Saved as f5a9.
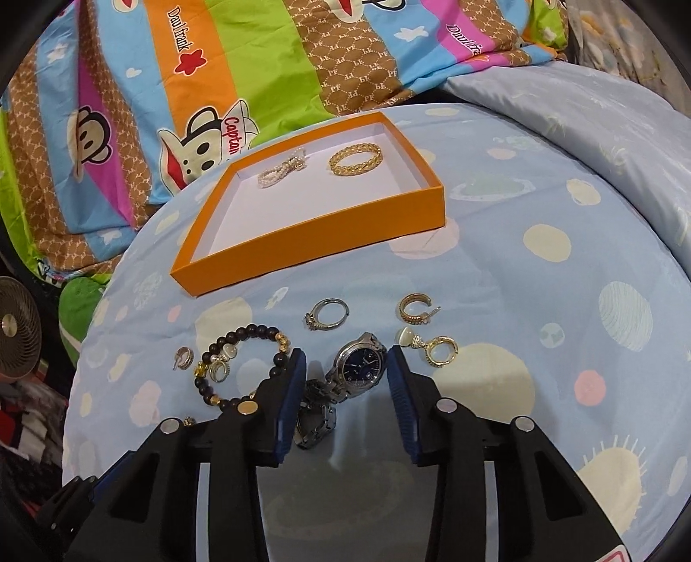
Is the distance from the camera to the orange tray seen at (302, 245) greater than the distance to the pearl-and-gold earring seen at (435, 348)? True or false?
True

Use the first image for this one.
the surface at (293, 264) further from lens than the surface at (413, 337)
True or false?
True

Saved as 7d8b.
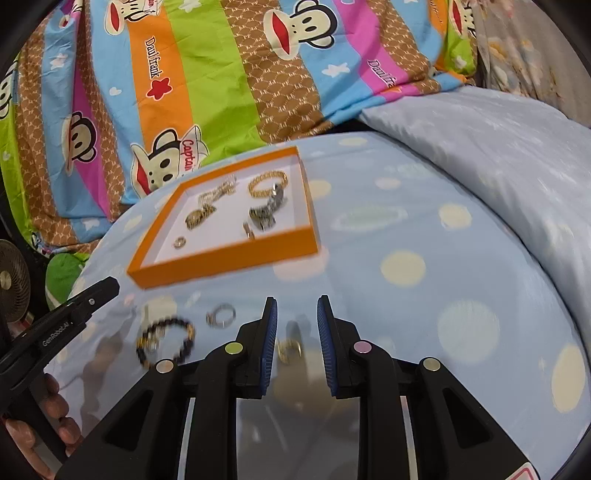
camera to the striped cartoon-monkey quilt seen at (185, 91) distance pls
About 16.1 inches.

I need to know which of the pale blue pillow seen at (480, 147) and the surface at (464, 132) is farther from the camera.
The surface at (464, 132) is further away.

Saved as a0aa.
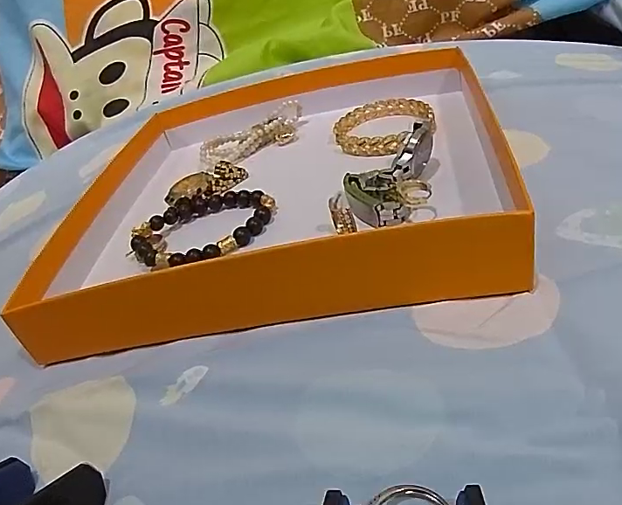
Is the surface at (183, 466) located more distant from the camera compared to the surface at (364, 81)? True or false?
False

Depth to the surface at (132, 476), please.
Around 6.1 inches.

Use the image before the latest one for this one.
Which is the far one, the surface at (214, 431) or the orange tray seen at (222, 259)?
The orange tray seen at (222, 259), I'd say.

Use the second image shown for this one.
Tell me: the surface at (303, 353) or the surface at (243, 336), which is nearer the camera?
the surface at (243, 336)

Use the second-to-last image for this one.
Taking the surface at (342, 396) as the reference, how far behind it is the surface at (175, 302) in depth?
That's about 5.2 inches.

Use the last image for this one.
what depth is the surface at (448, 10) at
The camera is 17.2 inches from the surface at (448, 10).

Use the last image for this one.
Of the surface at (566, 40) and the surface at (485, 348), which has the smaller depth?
The surface at (485, 348) is nearer the lens.

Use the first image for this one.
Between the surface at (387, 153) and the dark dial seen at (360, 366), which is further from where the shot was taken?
The surface at (387, 153), I'd say.

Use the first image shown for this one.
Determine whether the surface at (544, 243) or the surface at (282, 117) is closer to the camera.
Should be the surface at (544, 243).

